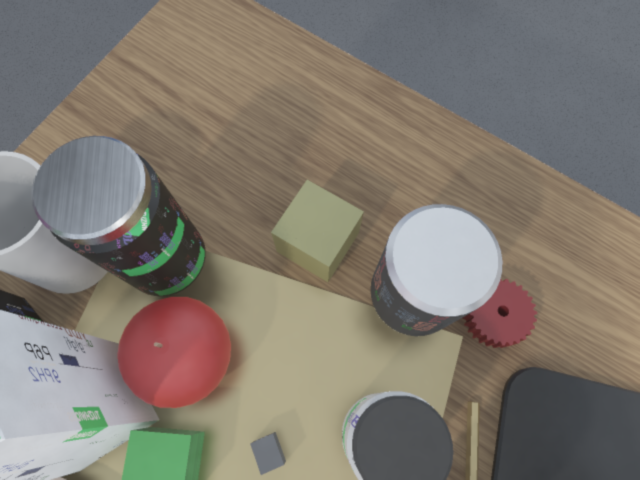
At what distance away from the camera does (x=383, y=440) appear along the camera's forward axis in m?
0.284

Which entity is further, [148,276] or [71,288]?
[71,288]

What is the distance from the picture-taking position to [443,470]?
27.9cm

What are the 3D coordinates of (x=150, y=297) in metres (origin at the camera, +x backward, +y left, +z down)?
(-0.416, 0.142, 0.048)

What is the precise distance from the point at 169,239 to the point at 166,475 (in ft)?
0.523

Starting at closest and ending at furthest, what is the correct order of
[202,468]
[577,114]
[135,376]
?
[135,376] → [202,468] → [577,114]

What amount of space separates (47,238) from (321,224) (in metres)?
0.190

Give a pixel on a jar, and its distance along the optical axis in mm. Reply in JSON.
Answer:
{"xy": [118, 215], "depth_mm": 275}

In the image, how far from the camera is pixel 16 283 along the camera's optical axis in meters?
0.422

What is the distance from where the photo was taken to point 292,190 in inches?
17.63

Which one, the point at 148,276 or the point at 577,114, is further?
the point at 577,114

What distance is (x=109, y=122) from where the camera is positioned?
469 mm

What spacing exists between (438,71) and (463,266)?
1179 mm

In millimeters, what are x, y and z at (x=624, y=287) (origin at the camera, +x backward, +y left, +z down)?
(-420, -258, 40)

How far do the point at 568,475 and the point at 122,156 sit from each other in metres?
0.380

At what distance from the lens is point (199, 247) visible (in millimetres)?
400

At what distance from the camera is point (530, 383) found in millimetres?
387

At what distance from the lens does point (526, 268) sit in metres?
0.425
